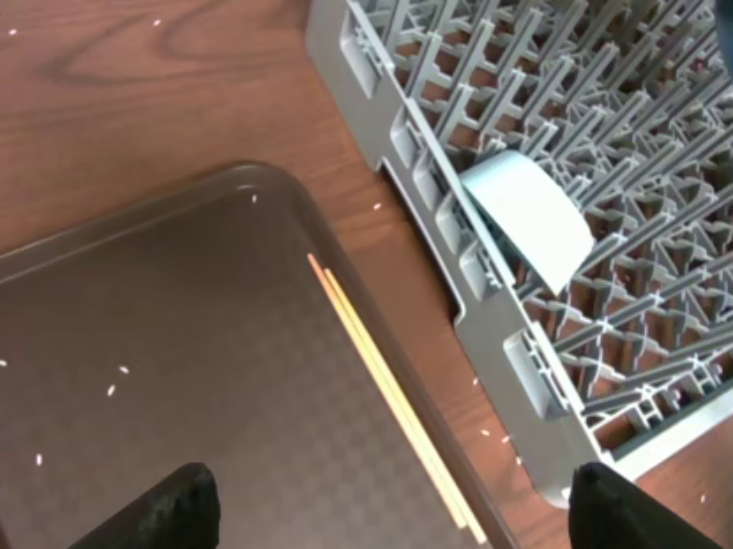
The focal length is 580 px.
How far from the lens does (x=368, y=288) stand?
0.471 metres

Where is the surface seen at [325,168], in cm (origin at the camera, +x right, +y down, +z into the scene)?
(-3.4, -9.2, 50.6)

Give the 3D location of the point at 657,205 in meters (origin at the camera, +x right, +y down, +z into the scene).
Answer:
(0.282, -0.067, 0.540)

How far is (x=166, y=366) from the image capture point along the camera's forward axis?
0.419m

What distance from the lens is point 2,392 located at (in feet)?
1.292

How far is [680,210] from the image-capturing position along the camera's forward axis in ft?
1.706

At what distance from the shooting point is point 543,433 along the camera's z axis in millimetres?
402

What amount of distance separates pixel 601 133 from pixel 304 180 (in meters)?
0.293

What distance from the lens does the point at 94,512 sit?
37.8 centimetres

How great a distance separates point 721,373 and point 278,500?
0.401 meters

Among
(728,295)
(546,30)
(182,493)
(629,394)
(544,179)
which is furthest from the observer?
(546,30)

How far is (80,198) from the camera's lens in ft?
1.497

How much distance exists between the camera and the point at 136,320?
427 millimetres

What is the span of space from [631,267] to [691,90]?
0.232m

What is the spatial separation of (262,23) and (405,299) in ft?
0.972

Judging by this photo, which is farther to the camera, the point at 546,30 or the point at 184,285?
the point at 546,30

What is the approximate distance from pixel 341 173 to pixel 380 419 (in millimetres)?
214

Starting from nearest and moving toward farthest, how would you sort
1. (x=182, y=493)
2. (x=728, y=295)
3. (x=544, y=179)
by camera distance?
(x=182, y=493), (x=544, y=179), (x=728, y=295)

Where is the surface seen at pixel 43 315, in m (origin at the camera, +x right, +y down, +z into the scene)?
(-0.229, 0.029, 0.417)

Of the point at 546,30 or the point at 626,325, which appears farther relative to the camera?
the point at 546,30

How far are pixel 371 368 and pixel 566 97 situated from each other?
33.9 centimetres

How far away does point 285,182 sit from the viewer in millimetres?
489

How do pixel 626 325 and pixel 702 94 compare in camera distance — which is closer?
pixel 626 325
